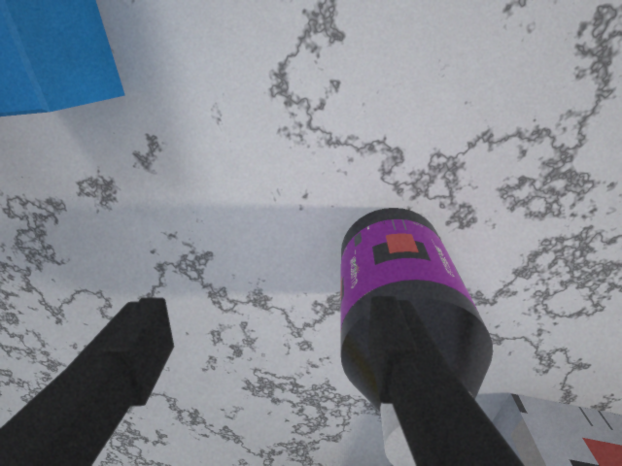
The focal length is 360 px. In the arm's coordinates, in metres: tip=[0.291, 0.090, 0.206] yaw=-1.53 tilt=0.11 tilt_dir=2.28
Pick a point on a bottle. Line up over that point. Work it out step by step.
Bottle: at (421, 278)
Spot straight below the gripper: (305, 185)
Offset right in the picture: about 0.050 m
Offset up in the picture: about -0.012 m
Picture right, in the arm's axes = (cos(yaw), sin(yaw)) = (cos(-1.53), sin(-1.53)) = (0.041, -0.999)
Picture up, in the arm's axes = (-sin(yaw), cos(yaw)) = (0.999, 0.041)
Move = offset right * picture right + offset up * picture up = 0.050 * (0.041, -0.999) + (-0.012) * (0.999, 0.041) = (-0.010, -0.050) m
Goal = tip + move = (0.291, 0.090) + (-0.010, -0.050) = (0.281, 0.040) m
Distance to move = sqrt((-0.010)^2 + (-0.050)^2) = 0.051 m
Lined up before the move (within 0.02 m)? 0.051 >= 0.02, so no
